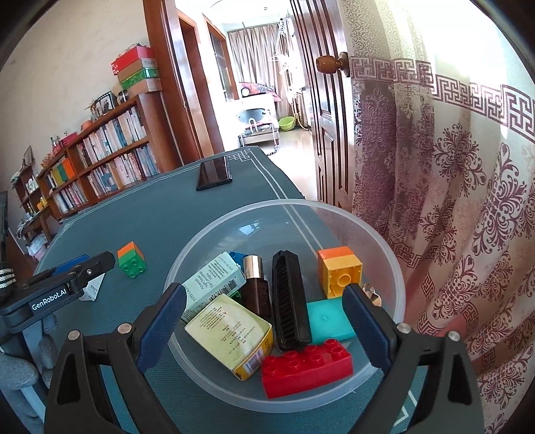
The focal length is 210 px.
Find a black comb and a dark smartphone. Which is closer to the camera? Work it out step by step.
Black comb: pixel (288, 302), depth ≈ 16.5 cm
Dark smartphone: pixel (214, 172), depth ≈ 45.2 cm
Depths: 16.5 < 45.2
Closer: black comb
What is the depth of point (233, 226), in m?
0.248
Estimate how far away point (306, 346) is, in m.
0.136
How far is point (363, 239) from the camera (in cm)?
20.4
